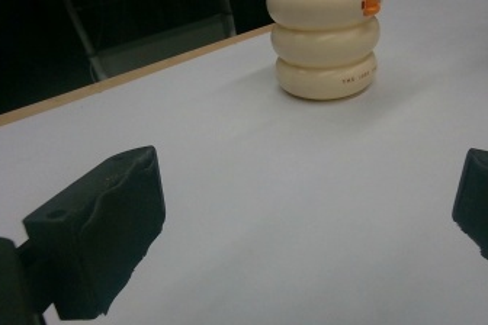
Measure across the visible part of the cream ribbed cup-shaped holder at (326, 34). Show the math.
True size ≈ 8.9 cm
Edges: (275, 50), (372, 50)
Size in the image = 372 − 275 = 97 px
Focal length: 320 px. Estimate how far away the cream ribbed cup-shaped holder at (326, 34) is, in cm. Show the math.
Distance from the camera = focal length × true size / size in the image = 320 × 8.9 / 97 = 29.4 cm
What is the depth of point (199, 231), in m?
0.20
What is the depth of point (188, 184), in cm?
23.2
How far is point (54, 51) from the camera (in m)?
1.38
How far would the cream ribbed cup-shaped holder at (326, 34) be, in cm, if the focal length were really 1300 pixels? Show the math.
Distance from the camera = focal length × true size / size in the image = 1300 × 8.9 / 97 = 119.3 cm
